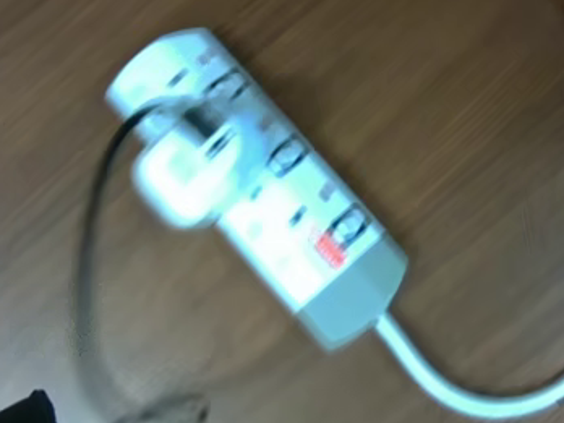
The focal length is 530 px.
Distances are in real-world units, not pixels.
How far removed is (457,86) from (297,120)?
10.1 centimetres

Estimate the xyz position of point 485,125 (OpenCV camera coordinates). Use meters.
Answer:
(0.124, -0.052, 0.315)

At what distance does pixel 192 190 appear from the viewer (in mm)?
279

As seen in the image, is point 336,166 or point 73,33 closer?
point 336,166

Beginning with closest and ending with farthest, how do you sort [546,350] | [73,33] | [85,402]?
[546,350] → [85,402] → [73,33]

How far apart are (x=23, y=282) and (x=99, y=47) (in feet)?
0.527

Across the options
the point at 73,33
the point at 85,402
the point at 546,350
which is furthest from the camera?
the point at 73,33

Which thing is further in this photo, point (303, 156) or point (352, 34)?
point (352, 34)

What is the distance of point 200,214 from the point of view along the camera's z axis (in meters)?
0.285

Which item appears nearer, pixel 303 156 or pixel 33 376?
pixel 303 156

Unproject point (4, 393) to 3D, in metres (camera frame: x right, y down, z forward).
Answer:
(-0.177, 0.116, 0.339)

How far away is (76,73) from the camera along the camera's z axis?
1.164 ft

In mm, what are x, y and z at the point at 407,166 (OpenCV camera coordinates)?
(77, -27, 319)

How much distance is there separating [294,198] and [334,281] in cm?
5.2

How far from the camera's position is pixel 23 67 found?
0.360 m

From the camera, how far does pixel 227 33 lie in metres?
0.344

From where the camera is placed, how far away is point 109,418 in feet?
1.077

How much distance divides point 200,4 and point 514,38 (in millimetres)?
199

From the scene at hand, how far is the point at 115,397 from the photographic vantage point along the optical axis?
32.9 centimetres

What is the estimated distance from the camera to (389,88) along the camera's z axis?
32.6 cm

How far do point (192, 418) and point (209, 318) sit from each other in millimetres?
63

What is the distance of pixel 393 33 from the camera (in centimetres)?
33.0

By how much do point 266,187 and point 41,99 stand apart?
0.556 feet
